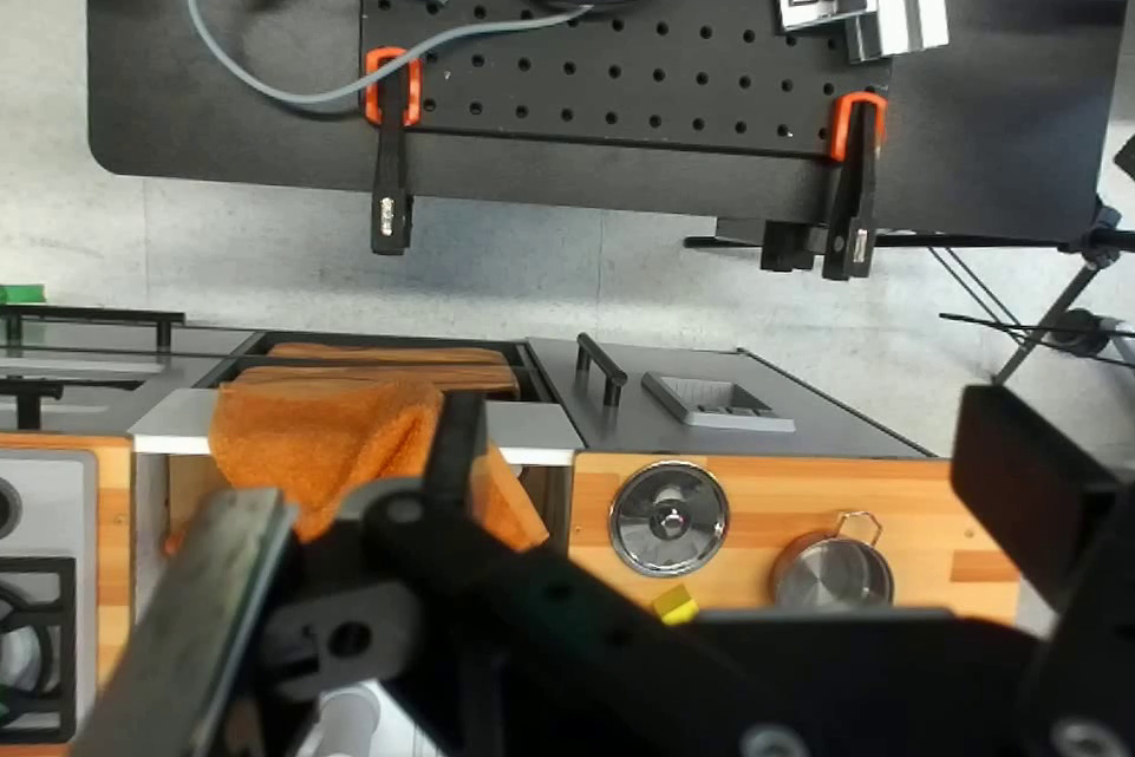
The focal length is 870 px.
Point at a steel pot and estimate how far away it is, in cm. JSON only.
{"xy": [829, 575], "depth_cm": 79.0}
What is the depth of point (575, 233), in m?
1.394
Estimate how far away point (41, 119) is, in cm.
125.6
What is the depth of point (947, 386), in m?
1.519
